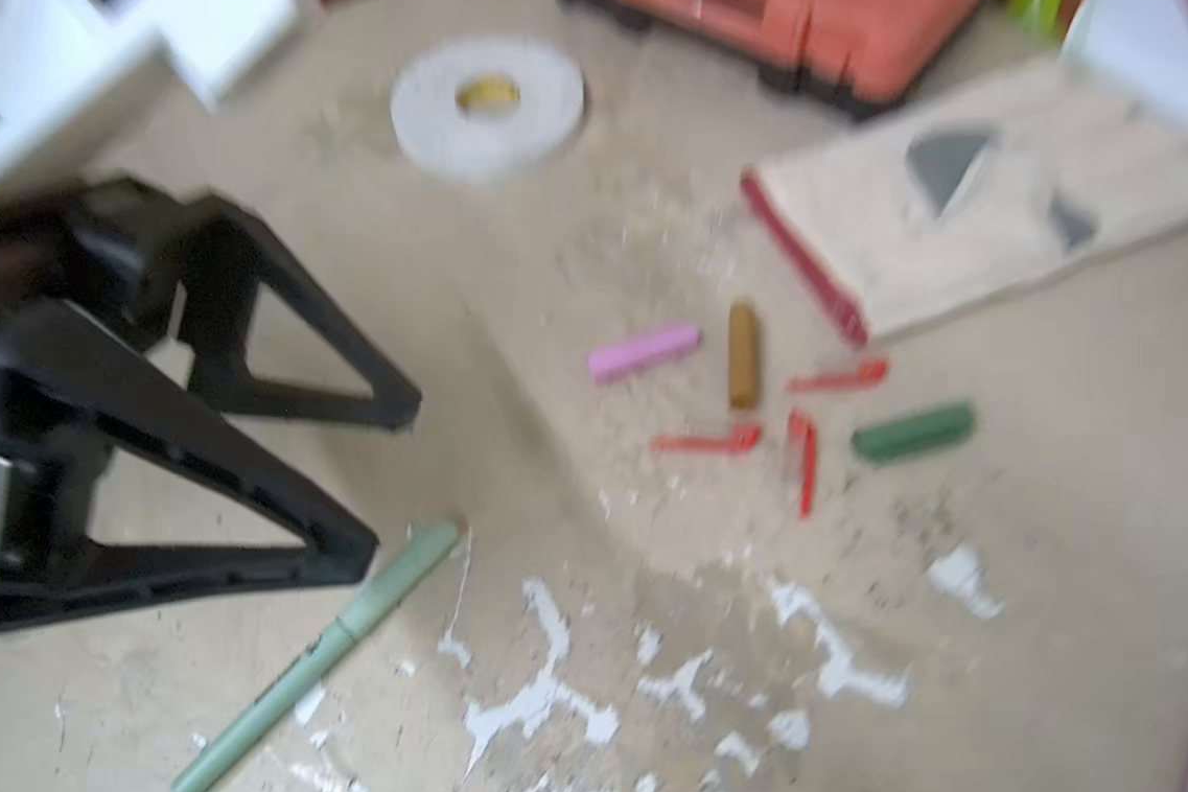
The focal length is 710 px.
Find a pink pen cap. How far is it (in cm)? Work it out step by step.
Position in the image: (673, 343)
Opposite edges: (588, 370), (701, 332)
Span in pixels = √((701 − 588)² + (370 − 332)²) = 119 px
Real span ≈ 6.0 cm
Distance = focal length × real span ÷ span in pixels = 710 × 6.0 ÷ 119 = 35.8 cm
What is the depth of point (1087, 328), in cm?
36.0
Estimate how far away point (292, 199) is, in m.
0.422
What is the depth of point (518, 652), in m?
0.289
